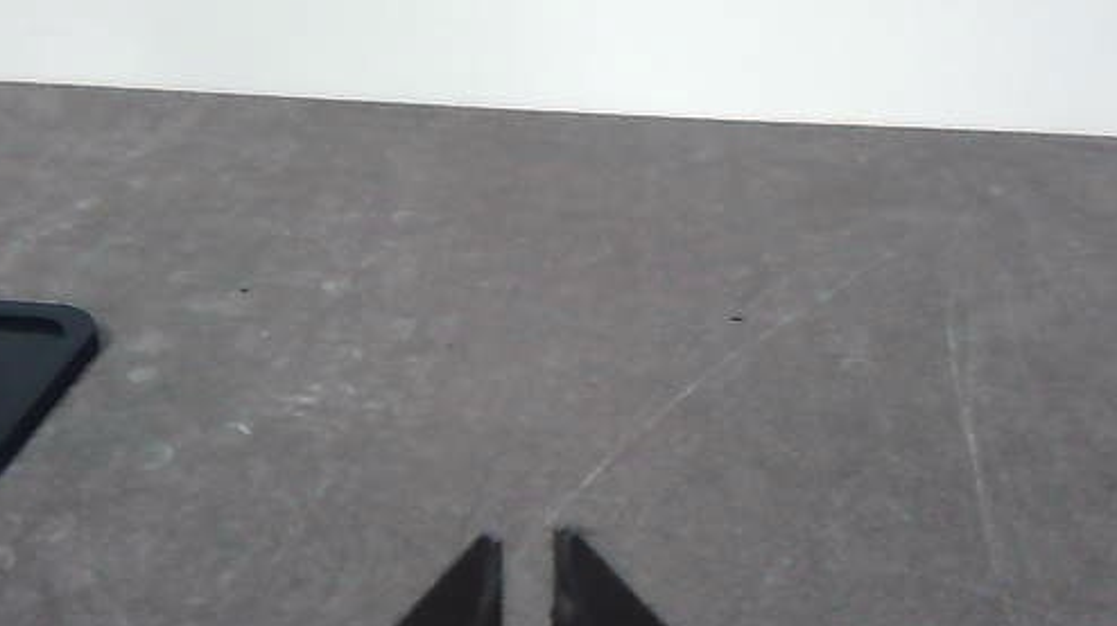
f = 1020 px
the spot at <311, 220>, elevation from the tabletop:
0.0 centimetres
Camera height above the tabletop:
22.3 centimetres
